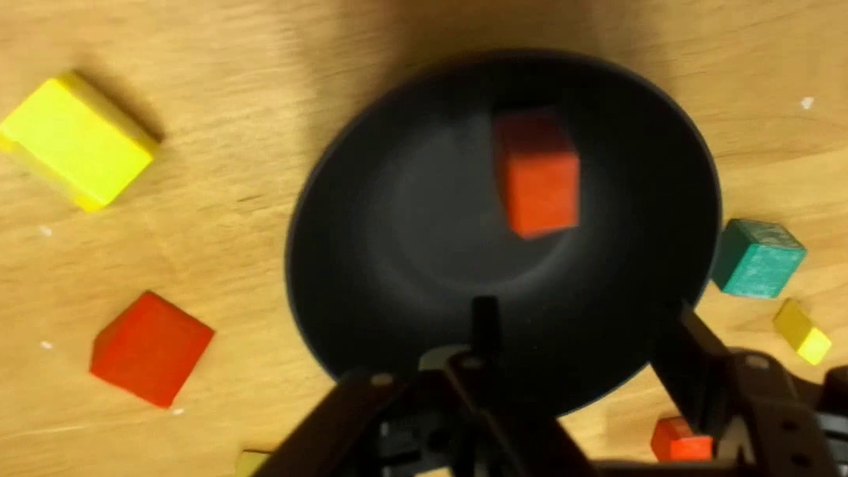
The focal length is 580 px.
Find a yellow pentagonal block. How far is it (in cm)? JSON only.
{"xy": [75, 141], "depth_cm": 20.8}
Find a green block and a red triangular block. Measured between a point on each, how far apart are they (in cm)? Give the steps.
Green block: pixel (760, 259), depth ≈ 29.3 cm
Red triangular block: pixel (151, 348), depth ≈ 28.2 cm
Offset across the image ≈ 30.6 cm
Depth offset = 29.3 − 28.2 = 1.1 cm
Total distance = √(offset across the image² + depth offset²) = √(30.6² + 1.1²) = 30.6 cm
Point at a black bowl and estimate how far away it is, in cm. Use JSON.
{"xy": [441, 212], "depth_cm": 27.9}
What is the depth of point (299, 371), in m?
0.334
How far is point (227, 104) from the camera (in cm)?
23.9
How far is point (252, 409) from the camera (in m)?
0.348
